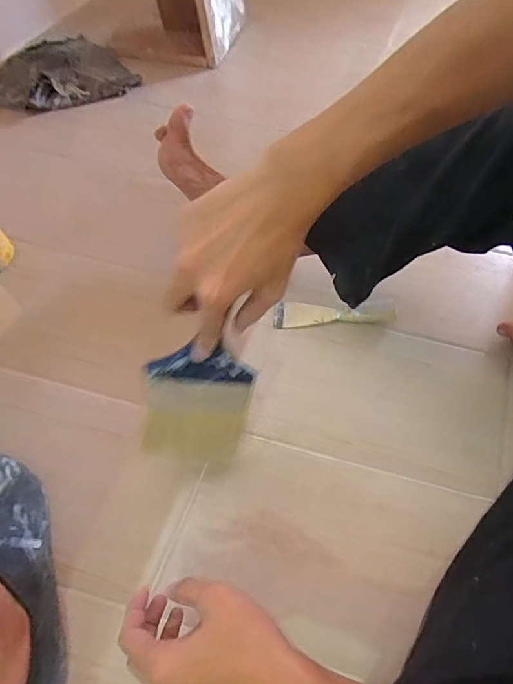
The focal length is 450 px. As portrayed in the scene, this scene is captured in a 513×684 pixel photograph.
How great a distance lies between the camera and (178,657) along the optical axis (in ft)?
1.026

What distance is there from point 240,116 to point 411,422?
0.697 metres

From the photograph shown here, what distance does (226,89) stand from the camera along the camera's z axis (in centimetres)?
96.5

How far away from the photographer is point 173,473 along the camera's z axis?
1.718 ft

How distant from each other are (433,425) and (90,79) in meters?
0.942

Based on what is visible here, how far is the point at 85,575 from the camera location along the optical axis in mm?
475

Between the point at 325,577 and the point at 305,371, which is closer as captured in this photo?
the point at 325,577

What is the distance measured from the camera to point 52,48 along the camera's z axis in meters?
1.131

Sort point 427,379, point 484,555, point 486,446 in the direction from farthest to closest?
point 427,379 → point 486,446 → point 484,555

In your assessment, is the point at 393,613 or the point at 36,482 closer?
the point at 393,613

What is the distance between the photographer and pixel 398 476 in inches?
19.13

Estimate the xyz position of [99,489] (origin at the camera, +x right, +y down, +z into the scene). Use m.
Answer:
(-0.165, 0.167, 0.527)

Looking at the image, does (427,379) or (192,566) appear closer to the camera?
(192,566)

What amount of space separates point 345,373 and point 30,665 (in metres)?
0.422

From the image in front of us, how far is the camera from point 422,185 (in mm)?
435

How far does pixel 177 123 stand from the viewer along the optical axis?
2.033 feet

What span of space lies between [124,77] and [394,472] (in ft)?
3.119

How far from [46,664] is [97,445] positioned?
215mm

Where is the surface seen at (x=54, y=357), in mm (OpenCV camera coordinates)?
(-248, 25, 638)

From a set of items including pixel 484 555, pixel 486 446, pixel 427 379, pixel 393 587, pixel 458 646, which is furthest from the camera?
pixel 427 379

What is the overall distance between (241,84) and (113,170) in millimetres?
331

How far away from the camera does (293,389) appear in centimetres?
56.7

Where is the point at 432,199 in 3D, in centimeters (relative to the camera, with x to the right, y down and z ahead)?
(18.1, -14.2, 43.8)
